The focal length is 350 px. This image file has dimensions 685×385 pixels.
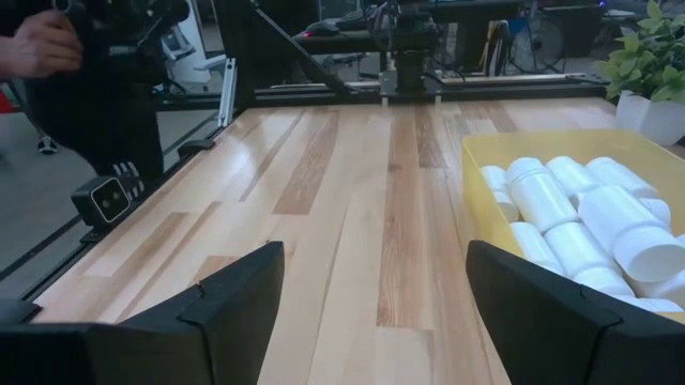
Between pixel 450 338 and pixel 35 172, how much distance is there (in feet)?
9.23

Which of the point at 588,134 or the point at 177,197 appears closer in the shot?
the point at 588,134

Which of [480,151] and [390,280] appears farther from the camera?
[480,151]

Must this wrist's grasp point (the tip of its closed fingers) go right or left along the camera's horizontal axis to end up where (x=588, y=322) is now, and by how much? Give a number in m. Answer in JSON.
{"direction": "right", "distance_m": 0.031}

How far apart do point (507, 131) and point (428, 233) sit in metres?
0.31

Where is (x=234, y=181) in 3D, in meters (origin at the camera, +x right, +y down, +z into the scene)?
(-0.152, -0.018, 0.486)

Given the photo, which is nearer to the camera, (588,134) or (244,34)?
(588,134)

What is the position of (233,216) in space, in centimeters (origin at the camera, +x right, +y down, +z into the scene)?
(-13.0, 2.6, 41.0)

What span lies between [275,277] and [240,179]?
0.42 m

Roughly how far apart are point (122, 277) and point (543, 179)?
1.420 ft

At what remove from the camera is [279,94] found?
77.3cm

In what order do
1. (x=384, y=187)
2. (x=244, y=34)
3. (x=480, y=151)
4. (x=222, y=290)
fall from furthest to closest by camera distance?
(x=244, y=34), (x=384, y=187), (x=480, y=151), (x=222, y=290)

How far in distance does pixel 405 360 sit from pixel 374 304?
0.178ft

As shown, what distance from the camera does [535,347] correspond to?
73 millimetres

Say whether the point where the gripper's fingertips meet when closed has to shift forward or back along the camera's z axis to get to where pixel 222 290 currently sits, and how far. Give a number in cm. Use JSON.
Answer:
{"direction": "back", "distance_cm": 3.8}

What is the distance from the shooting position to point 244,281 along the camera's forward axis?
0.08 meters

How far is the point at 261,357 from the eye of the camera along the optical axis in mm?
87

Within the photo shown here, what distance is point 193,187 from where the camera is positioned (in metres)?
0.48

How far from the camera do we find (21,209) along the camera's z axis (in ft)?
5.95

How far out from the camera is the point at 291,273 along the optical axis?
0.33 m

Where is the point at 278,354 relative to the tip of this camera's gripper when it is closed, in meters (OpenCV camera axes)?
(-0.058, 0.100, 0.146)

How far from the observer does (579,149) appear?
0.39m

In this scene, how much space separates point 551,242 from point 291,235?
0.25m

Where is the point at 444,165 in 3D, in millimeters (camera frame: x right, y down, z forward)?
(140, -40, 482)

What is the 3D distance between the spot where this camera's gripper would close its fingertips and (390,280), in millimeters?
211

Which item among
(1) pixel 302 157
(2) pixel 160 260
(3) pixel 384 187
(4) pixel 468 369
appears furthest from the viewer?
(1) pixel 302 157

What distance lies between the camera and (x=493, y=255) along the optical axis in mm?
91
